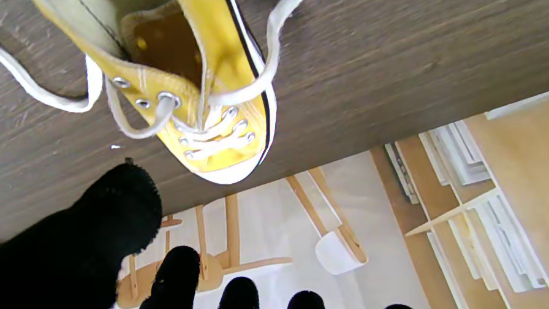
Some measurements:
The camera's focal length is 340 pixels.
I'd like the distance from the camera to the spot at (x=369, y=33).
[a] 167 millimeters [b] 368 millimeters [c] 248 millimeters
c
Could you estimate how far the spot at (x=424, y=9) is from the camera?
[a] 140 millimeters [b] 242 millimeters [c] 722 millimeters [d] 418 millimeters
b
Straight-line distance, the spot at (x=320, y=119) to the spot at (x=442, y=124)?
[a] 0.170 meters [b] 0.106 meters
a
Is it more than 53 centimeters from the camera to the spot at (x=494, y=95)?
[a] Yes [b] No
b
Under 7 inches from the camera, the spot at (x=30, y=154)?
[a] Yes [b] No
b
